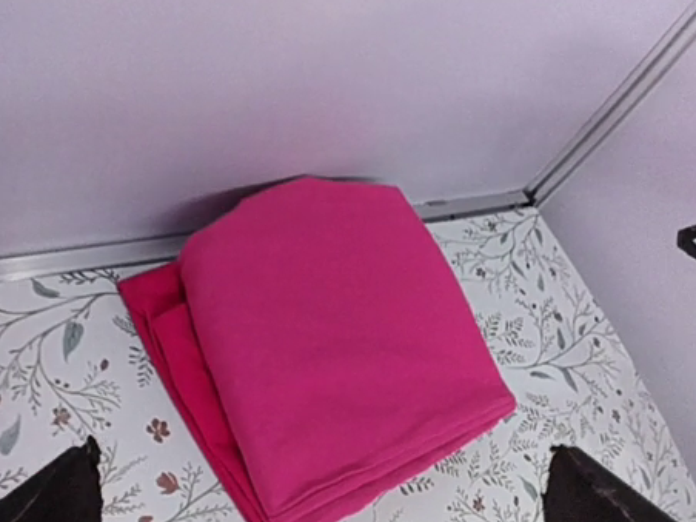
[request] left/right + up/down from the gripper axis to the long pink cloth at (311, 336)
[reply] The gripper should go 9 millimeters to the left and 158 millimeters down.
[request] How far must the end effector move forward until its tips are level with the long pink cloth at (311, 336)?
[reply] Something like 247 millimeters.
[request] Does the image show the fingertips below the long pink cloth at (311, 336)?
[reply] Yes.
